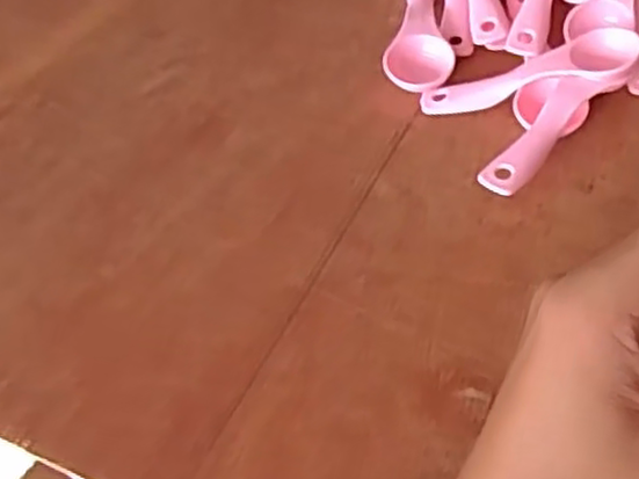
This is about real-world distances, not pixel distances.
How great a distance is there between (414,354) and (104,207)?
0.174 meters

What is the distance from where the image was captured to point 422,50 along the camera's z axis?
43.7cm

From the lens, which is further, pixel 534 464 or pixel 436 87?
pixel 436 87

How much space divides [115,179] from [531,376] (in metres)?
0.285

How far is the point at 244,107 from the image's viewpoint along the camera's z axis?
0.456 meters

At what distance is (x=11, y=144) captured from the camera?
0.463 m

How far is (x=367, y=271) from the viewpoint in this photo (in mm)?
386

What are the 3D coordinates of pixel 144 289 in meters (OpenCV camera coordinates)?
(-0.080, 0.024, 0.402)

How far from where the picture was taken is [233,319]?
0.383 meters

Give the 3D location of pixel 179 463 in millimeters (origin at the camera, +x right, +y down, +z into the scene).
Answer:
(-57, 93, 349)

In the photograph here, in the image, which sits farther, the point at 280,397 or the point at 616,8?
the point at 616,8

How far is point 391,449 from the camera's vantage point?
342 millimetres

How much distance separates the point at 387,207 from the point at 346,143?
0.048 m

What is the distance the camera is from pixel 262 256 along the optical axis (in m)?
0.401

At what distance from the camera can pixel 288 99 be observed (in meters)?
0.456

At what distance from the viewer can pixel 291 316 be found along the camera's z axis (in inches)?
14.93

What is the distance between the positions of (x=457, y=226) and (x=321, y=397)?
106mm

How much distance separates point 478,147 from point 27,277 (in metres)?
0.228

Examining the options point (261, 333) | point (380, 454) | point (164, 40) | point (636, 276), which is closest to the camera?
point (636, 276)

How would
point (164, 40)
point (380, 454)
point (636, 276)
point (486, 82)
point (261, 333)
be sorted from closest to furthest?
1. point (636, 276)
2. point (380, 454)
3. point (261, 333)
4. point (486, 82)
5. point (164, 40)

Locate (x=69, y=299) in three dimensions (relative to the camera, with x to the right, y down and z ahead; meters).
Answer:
(-0.114, 0.029, 0.404)

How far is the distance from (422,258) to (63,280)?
0.555ft
